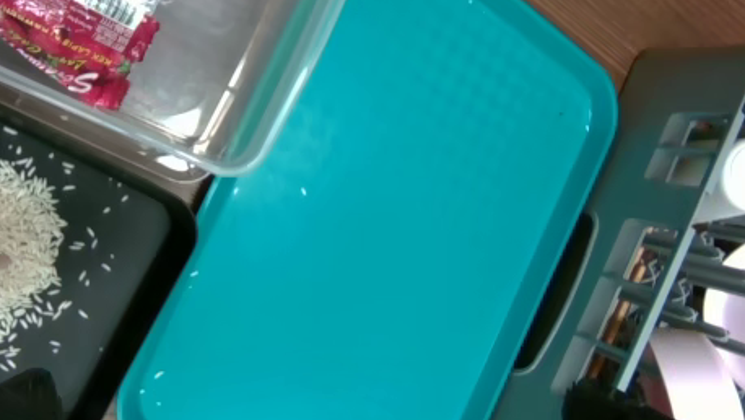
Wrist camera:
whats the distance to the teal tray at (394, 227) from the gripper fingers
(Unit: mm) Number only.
318
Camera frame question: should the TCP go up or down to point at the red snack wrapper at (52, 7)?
up
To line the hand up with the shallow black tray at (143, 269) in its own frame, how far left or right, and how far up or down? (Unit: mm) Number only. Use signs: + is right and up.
(-110, -111)
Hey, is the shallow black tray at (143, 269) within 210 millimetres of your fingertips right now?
no
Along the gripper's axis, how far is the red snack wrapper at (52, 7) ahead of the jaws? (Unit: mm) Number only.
215
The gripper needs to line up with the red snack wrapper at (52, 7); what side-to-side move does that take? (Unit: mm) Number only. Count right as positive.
-134
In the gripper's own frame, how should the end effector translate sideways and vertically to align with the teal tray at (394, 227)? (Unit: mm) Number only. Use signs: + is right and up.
(61, -117)
